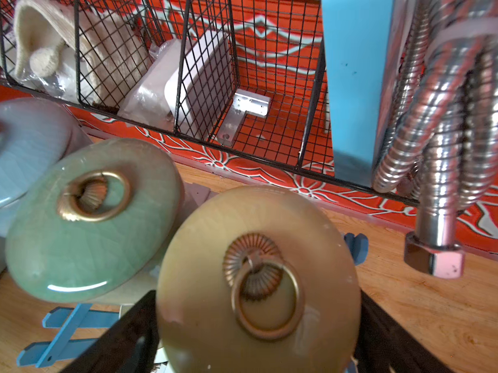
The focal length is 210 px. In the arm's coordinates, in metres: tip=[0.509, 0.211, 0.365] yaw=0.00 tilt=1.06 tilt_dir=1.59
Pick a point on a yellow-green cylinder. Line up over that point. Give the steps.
Yellow-green cylinder: pixel (207, 258)
Spot straight below the gripper: (255, 300)
Offset right in the image ~ -0.016 m
Offset up in the image ~ 0.010 m
Image right, in the arm's axes = (cos(yaw), sin(yaw)) = (cos(0.00), sin(0.00)) = (1.000, 0.000)
Image up, in the arm's axes = (-sin(yaw), cos(yaw)) = (0.000, 1.000)
Move = offset right * image right + offset up * image up = -0.016 * (1.000, 0.000) + 0.010 * (0.000, 1.000) = (-0.016, 0.010) m
Target = tip + move = (0.509, 0.211) + (-0.016, 0.010) = (0.493, 0.221) m
Distance to move = sqrt((-0.016)**2 + 0.010**2) = 0.019 m
Lined up before the move (within 0.02 m)? 0.019 < 0.02, so yes
